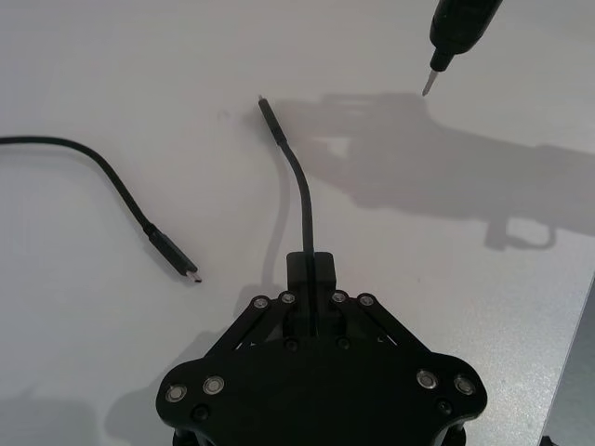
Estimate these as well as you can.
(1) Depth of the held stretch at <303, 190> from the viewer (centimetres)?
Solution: The distance between the lens and the held stretch at <303, 190> is 20.7 centimetres.
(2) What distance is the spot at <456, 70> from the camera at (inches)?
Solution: The range from the camera to the spot at <456, 70> is 11.3 inches.
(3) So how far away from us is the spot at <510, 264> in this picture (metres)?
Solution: From where the picture was taken, the spot at <510, 264> is about 0.203 metres away.
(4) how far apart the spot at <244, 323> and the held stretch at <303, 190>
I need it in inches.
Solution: The held stretch at <303, 190> lies at a distance from the spot at <244, 323> of about 3.7 inches.
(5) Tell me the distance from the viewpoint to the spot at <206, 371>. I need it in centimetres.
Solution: The camera is separated from the spot at <206, 371> by 10.4 centimetres.
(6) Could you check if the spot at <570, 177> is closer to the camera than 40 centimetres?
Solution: yes
